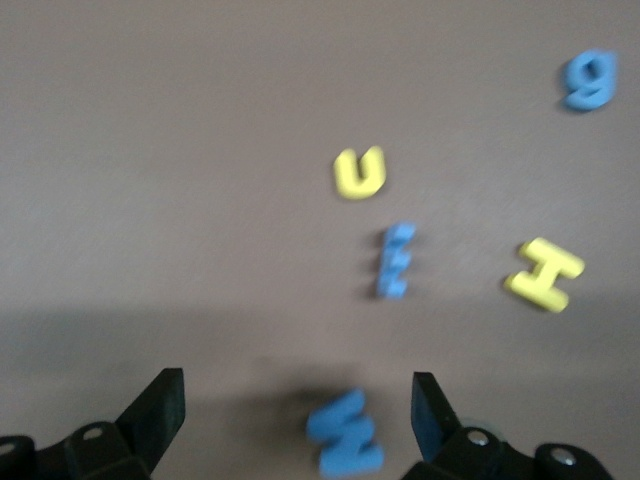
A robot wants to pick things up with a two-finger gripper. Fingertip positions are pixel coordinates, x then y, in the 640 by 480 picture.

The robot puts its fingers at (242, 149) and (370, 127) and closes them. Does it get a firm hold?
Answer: No

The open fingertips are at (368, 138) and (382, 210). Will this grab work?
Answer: Yes

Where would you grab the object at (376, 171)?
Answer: [[316, 182], [399, 171]]

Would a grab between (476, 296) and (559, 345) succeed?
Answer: No

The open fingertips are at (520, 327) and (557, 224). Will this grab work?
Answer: Yes

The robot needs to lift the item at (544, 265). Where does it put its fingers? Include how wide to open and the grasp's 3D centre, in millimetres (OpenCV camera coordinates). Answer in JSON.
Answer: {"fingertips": [[496, 252], [580, 297]], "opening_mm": 53, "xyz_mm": [118, 17, 211]}

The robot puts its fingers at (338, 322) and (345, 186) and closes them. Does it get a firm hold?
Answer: No

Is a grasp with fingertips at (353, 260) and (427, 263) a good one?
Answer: Yes

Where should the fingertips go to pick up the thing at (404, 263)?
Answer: [[360, 255], [419, 267]]

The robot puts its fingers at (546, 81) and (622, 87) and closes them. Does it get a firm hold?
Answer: Yes

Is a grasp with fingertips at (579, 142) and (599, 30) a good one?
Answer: Yes

